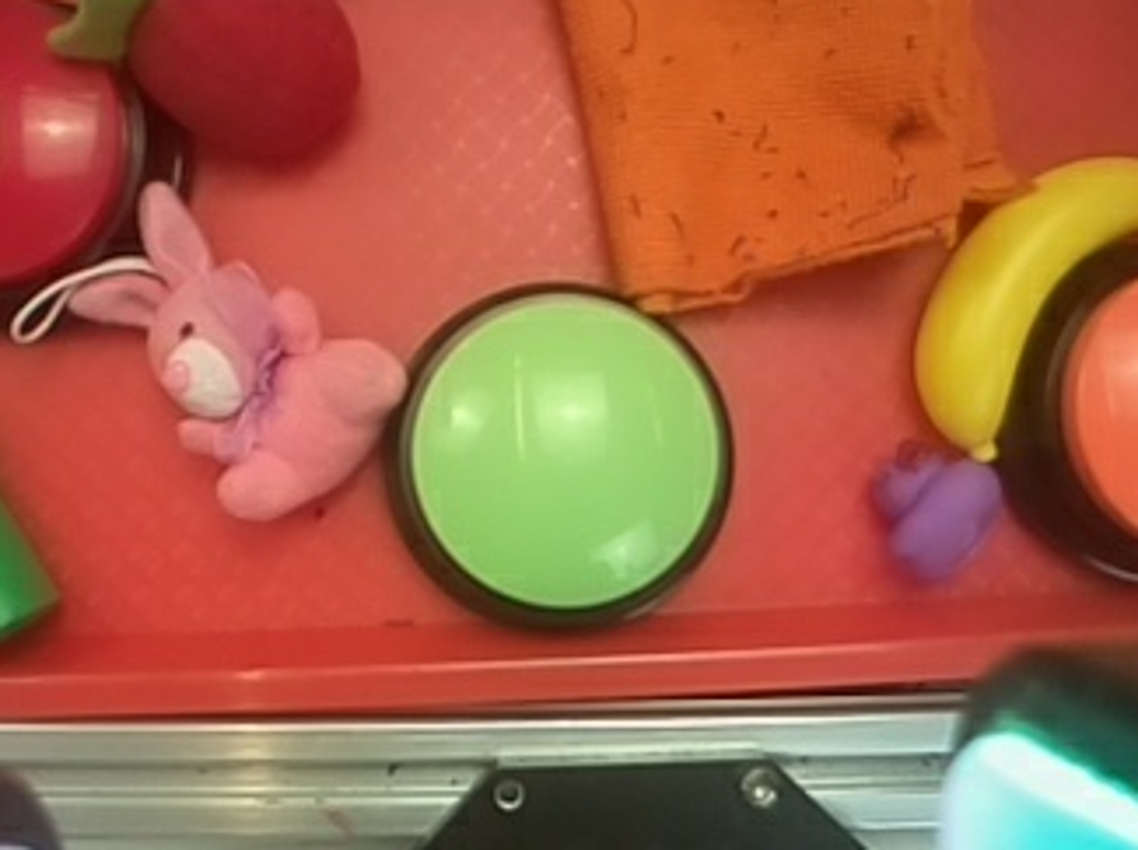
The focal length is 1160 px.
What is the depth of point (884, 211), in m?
0.281
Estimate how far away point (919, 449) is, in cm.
29.6
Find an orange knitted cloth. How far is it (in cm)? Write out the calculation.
Location: (786, 85)
Edges: (583, 116), (980, 49)
Size in pixels = sqrt((980 - 583)^2 + (116 - 49)^2) = 403 px
Actual size: about 9.9 cm
Depth = focal length * actual size / size in pixels = 1160 * 9.9 / 403 = 28.5 cm
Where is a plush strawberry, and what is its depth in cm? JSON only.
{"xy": [239, 50], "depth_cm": 27.7}
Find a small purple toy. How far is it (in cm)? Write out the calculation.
Location: (933, 505)
Edges: (924, 448), (959, 570)
Size in pixels = sqrt((959 - 924)^2 + (570 - 448)^2) = 127 px
Actual size: about 3.1 cm
Depth = focal length * actual size / size in pixels = 1160 * 3.1 / 127 = 28.3 cm
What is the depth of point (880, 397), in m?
0.303
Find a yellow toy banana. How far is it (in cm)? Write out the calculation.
Location: (1031, 292)
Edges: (928, 418), (1115, 160)
Size in pixels = sqrt((1115 - 928)^2 + (418 - 160)^2) = 319 px
Actual size: about 8.0 cm
Depth = focal length * actual size / size in pixels = 1160 * 8.0 / 319 = 29.1 cm
